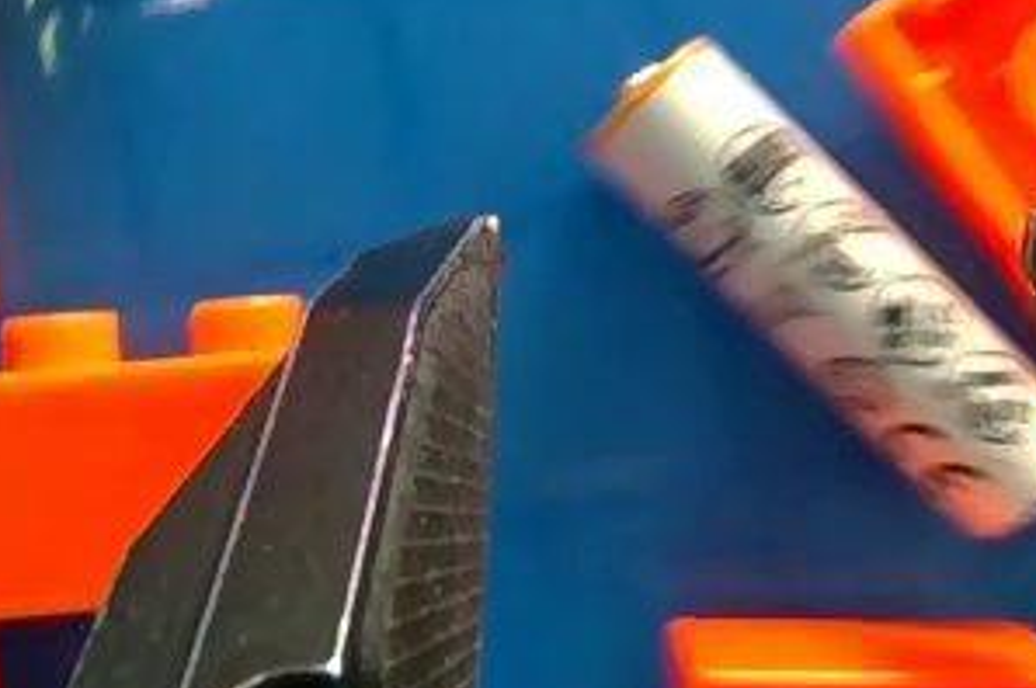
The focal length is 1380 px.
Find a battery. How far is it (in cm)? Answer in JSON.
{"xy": [832, 290], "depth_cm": 11.5}
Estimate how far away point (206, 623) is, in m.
0.064
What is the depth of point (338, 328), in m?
0.094
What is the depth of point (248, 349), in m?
0.116
